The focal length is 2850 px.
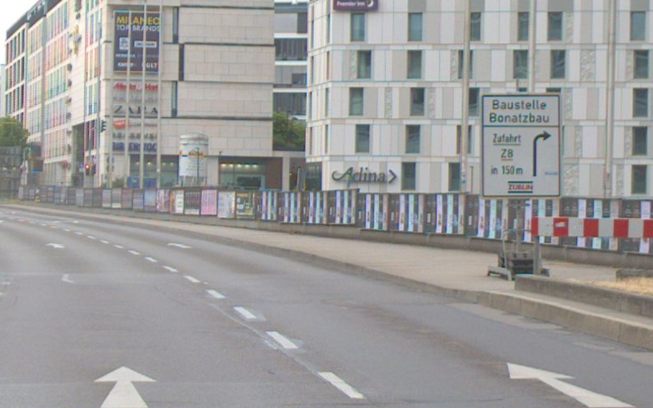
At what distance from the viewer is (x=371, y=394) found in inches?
817

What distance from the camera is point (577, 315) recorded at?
32.0 metres

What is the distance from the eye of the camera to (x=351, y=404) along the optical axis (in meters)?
19.6

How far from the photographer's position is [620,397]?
66.5ft

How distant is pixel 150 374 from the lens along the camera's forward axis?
23.1 m
